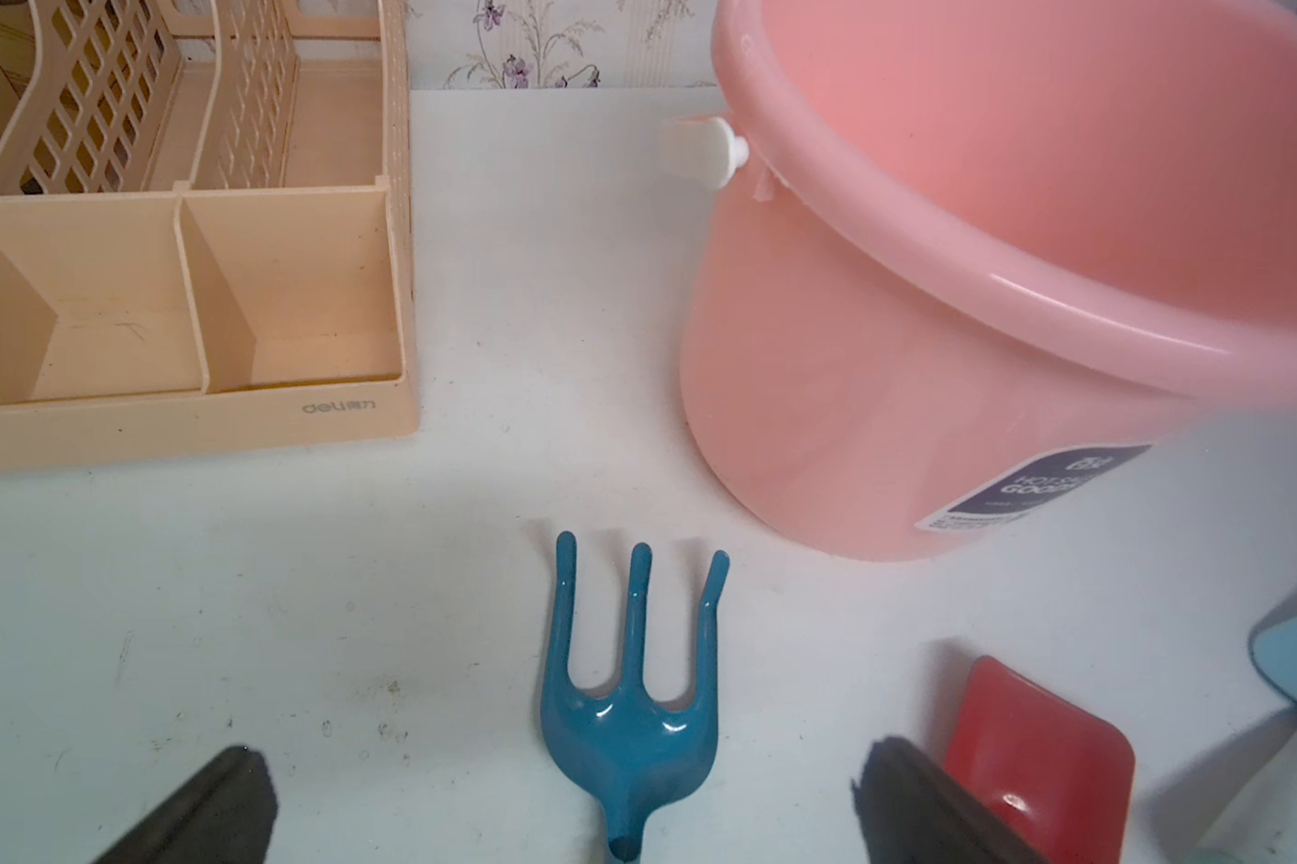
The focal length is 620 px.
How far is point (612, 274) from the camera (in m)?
0.38
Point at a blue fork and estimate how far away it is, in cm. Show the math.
Location: (632, 750)
Opposite edges: (549, 752), (711, 765)
Apparent span = sqrt((711 - 549)^2 + (765 - 752)^2) = 163 px
Physical span ≈ 6.3 cm
Distance = focal length * physical span / apparent span = 620 * 6.3 / 163 = 24.0 cm
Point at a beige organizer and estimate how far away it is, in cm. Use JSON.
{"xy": [155, 299], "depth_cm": 28.6}
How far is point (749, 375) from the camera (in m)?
0.24
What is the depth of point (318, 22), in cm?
44.1
